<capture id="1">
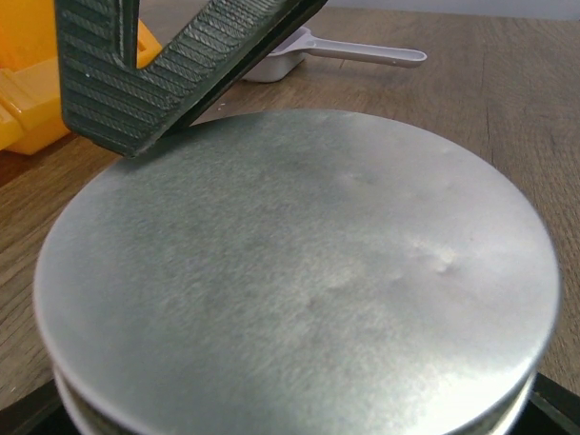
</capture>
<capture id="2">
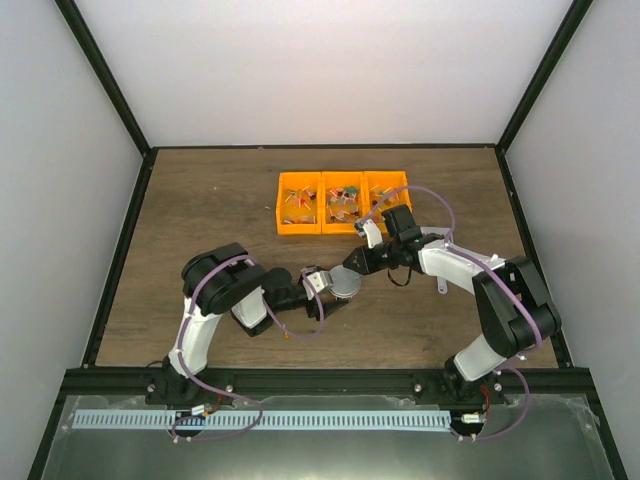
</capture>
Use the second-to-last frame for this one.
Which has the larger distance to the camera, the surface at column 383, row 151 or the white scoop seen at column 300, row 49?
I'd go with the white scoop seen at column 300, row 49.
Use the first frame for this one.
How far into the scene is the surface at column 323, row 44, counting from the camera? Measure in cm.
29.7 centimetres, roughly.
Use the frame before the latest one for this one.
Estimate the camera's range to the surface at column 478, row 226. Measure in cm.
It's roughly 6.2 centimetres from the lens.
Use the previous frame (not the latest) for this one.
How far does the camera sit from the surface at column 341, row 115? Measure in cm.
Maybe 8.9 centimetres.
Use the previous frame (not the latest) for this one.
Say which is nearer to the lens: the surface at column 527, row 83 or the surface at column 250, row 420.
Going with the surface at column 250, row 420.
